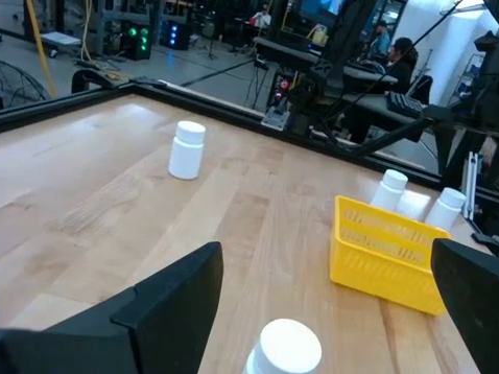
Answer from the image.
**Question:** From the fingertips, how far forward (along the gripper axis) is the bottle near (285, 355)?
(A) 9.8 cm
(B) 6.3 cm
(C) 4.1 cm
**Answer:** C

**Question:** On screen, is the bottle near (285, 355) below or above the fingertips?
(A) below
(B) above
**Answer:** A

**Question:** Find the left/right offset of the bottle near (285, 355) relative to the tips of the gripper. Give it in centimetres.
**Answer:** 1.5 cm left

